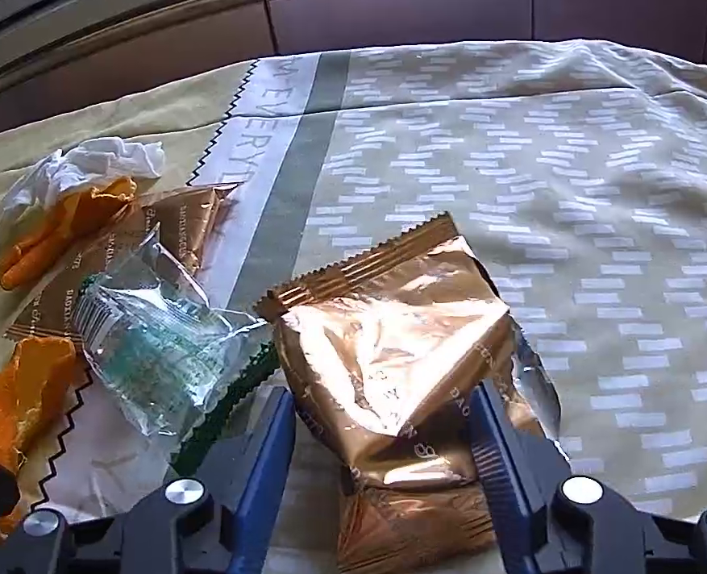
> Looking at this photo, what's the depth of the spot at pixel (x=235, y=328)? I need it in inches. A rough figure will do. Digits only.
6
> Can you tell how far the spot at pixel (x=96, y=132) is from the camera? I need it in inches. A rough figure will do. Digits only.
13
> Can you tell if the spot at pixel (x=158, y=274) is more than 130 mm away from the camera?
Yes.
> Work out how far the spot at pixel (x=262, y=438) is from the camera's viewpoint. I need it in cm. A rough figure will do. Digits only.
10
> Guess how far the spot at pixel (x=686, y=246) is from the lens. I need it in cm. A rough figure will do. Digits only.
17
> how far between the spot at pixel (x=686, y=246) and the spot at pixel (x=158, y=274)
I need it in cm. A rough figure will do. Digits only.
20
